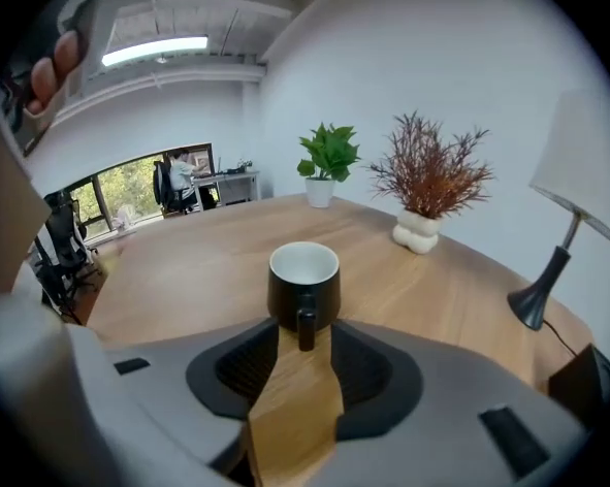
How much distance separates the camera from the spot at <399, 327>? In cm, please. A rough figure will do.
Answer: Its depth is about 16 cm.
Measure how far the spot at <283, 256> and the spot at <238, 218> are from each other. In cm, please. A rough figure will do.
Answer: I'd say 35 cm.
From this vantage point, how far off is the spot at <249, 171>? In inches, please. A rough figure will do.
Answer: It's about 102 in away.
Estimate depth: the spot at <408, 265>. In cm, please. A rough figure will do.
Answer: The spot at <408, 265> sits about 27 cm away.
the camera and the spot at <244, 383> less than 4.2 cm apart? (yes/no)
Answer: no
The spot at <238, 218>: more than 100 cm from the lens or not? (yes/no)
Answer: no
